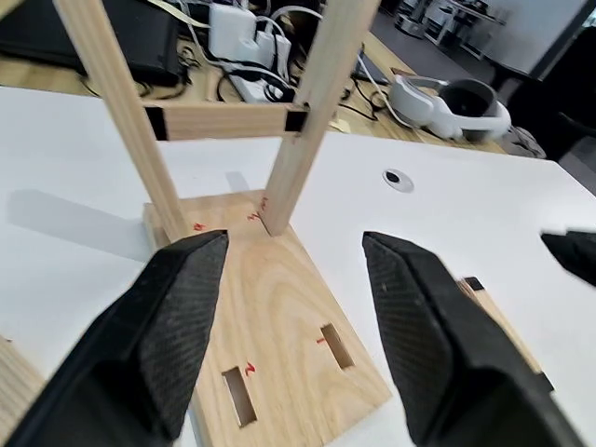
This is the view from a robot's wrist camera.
[INFO] the point at [10, 47] range from camera: 15.2 inches
[INFO] the point at [262, 383] range from camera: 8.0 inches
[INFO] the point at [62, 264] range from camera: 9.3 inches
[INFO] the point at [156, 241] range from camera: 10.1 inches
[INFO] the point at [318, 98] range from camera: 9.1 inches
